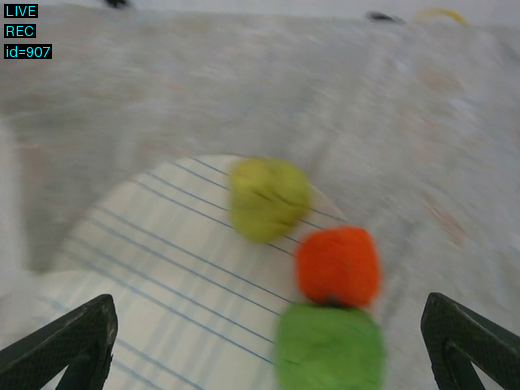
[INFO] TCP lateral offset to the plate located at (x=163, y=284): left 8.2 centimeters
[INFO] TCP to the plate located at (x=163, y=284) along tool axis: 12.4 centimeters
